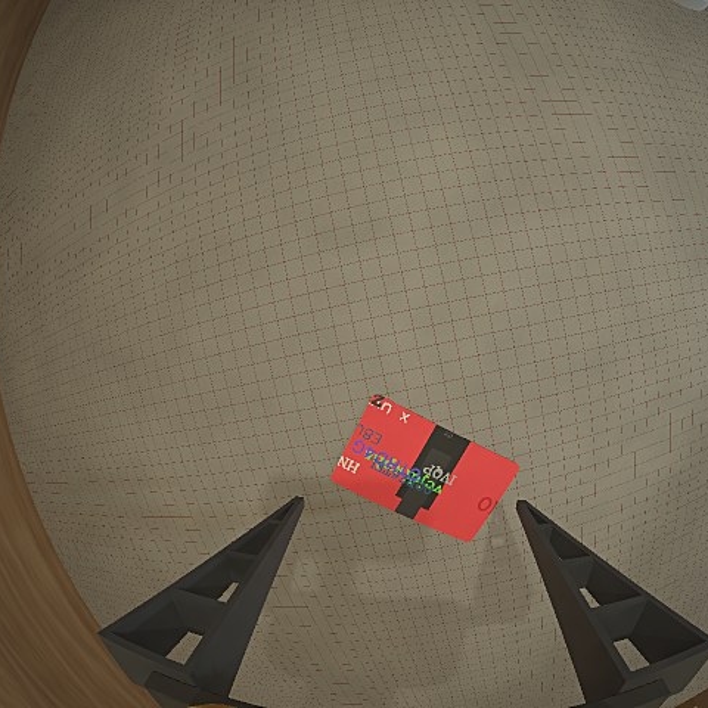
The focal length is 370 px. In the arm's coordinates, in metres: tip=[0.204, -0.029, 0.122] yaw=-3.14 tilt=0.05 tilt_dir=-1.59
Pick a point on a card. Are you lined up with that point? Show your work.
Card: pixel (422, 469)
Where the gripper would land: (410, 475)
Gap right in the picture ≈ 0.006 m
Gap up in the picture ≈ 0.004 m
Picture right, in the arm's axes = (cos(yaw), sin(yaw)) = (cos(-3.14), sin(-3.14)) = (-1.000, -0.002)
Picture up, in the arm's axes = (-sin(yaw), cos(yaw)) = (0.002, -1.000)
Move = gap right · picture right + gap up · picture up = 0.006 · (-1.000, -0.002) + 0.004 · (0.002, -1.000) = (-0.006, -0.004) m
Goal = tip + move = (0.204, -0.029) + (-0.006, -0.004) = (0.198, -0.033) m
Distance to move = √((-0.006)² + (-0.004)²) = 0.007 m
Lined up (within 0.02 m)? 0.007 < 0.02, so yes
